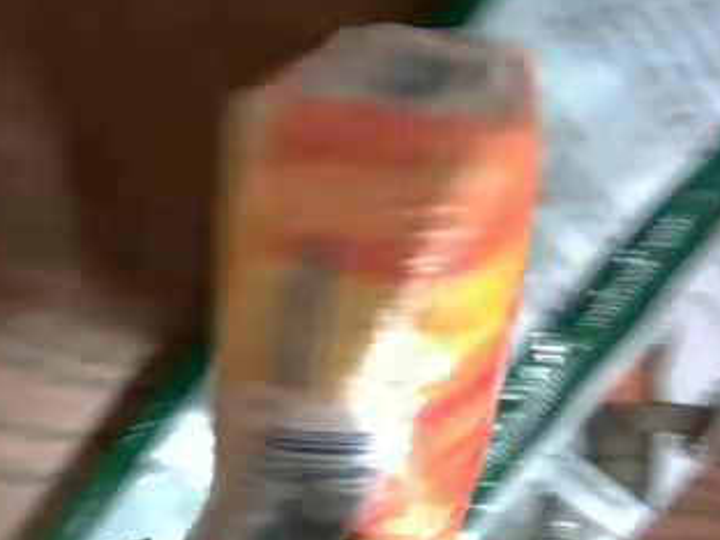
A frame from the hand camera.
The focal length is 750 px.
Q1. Which would the camera see as farther away: the green bag at x=691, y=109 or the spot at x=381, y=421?
(A) the green bag at x=691, y=109 (B) the spot at x=381, y=421
A1. A

Q2. How far from the camera would you say the orange snack packet at x=368, y=296 is?
(A) 145 millimetres (B) 81 millimetres (C) 45 millimetres
A2. B

Q3. the camera and the spot at x=393, y=407 more than 200 millimetres apart?
(A) Yes (B) No
A3. B

Q4. From this vantage point, how far off is the spot at x=538, y=490?
(A) 164 millimetres (B) 87 millimetres
A4. A

